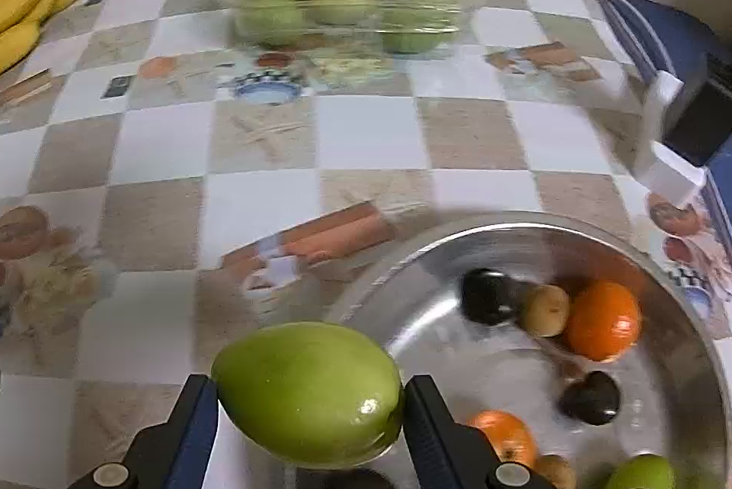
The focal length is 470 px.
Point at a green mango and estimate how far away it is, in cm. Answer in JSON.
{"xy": [308, 403], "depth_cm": 10.6}
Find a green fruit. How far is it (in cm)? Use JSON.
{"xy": [641, 479], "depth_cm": 15.7}
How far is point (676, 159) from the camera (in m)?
0.235
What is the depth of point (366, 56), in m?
0.316
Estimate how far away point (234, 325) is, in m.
0.236
